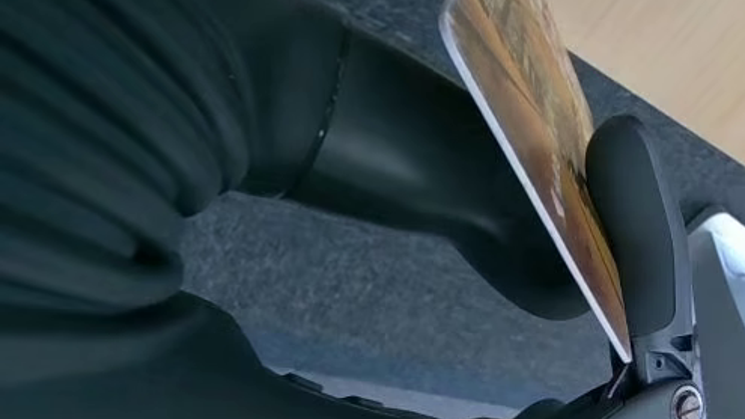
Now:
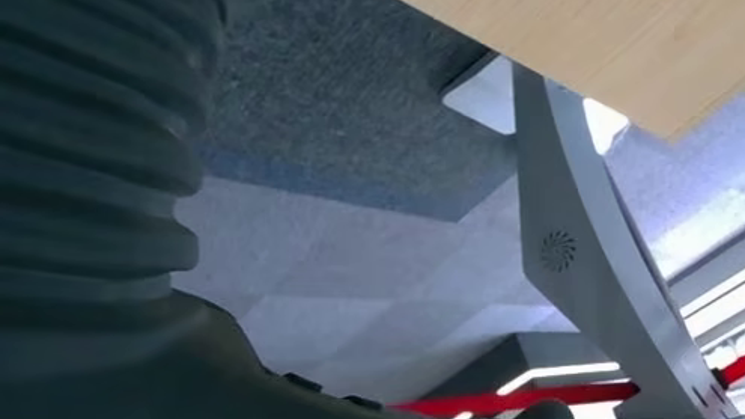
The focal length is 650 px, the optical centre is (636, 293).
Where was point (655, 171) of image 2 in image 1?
out of view
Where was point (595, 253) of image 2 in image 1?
out of view
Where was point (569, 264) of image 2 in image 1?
out of view
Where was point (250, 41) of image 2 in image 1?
[445, 254]
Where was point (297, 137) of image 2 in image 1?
[479, 344]
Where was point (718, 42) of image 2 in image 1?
out of view
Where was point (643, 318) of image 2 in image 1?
out of view
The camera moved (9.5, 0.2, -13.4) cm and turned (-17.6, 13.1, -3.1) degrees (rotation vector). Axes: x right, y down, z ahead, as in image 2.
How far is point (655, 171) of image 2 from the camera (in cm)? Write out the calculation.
Same point in image 1: out of view, so can't triangulate
Depth by eye ≈ 240.4 cm
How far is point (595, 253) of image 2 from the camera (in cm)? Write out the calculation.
Same point in image 1: out of view, so can't triangulate
Depth by eye ≈ 135.4 cm
